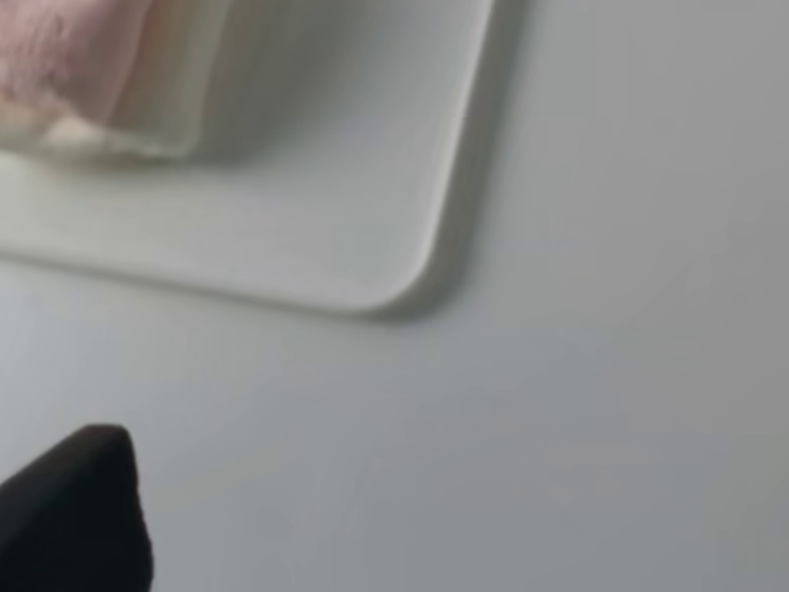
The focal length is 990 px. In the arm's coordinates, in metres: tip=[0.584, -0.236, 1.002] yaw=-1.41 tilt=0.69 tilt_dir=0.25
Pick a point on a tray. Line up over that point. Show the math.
Tray: pixel (460, 98)
Where the gripper would land: (558, 489)
Gap right in the picture: about -0.041 m
Gap up in the picture: about 0.175 m
Picture right, in the arm's axes = (cos(yaw), sin(yaw)) = (cos(-1.41), sin(-1.41)) = (0.160, -0.987)
Picture up, in the arm's axes = (-sin(yaw), cos(yaw)) = (0.987, 0.160)
Move = gap right * picture right + gap up * picture up = -0.041 * (0.160, -0.987) + 0.175 * (0.987, 0.160) = (0.166, 0.068) m
Goal = tip + move = (0.584, -0.236) + (0.166, 0.068) = (0.750, -0.168) m
Length of the move = sqrt(0.166^2 + 0.068^2) = 0.179 m
Lined up before moving (within 0.02 m)? 0.179 >= 0.02, so no
